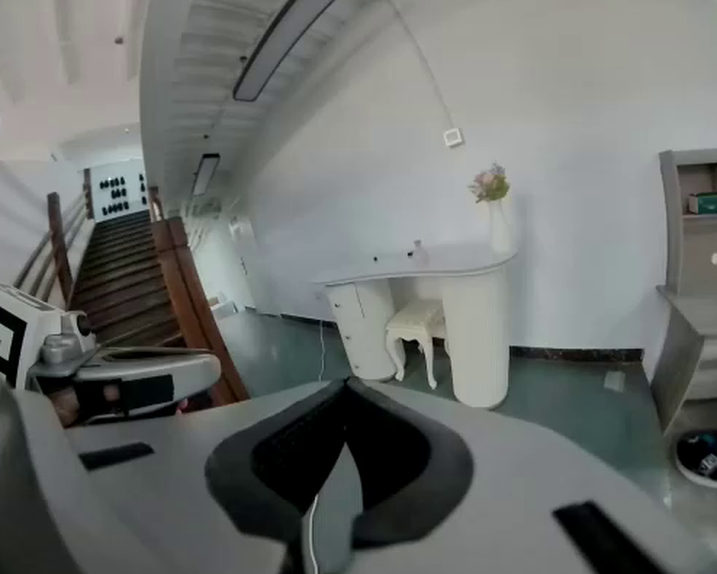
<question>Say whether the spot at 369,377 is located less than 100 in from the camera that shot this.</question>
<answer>yes</answer>
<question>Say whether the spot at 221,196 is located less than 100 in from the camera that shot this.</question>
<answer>no</answer>
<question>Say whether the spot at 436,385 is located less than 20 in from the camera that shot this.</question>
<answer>no</answer>
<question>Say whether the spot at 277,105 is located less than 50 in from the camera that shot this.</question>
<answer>no</answer>
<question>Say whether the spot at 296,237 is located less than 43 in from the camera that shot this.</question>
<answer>no</answer>
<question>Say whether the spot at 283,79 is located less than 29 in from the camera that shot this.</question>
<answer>no</answer>
